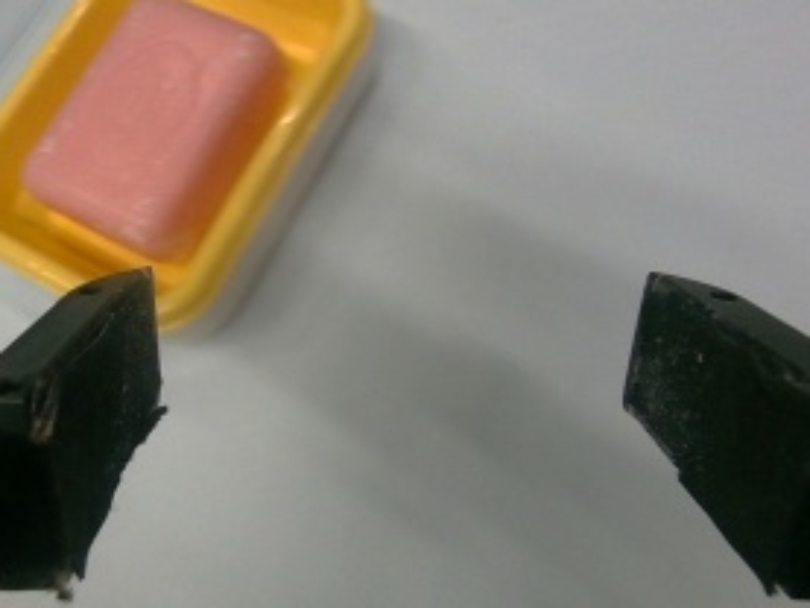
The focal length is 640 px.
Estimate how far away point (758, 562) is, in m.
0.073
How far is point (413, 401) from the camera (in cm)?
19.3
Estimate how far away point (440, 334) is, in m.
0.198
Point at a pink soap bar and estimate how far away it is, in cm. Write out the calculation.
Location: (141, 150)
Endpoints: (96, 229), (222, 16)
Apparent size = sqrt((222 - 96)**2 + (229 - 16)**2) = 247 px
Actual size ~ 7.6 cm
Depth = focal length * actual size / apparent size = 640 * 7.6 / 247 = 19.7 cm
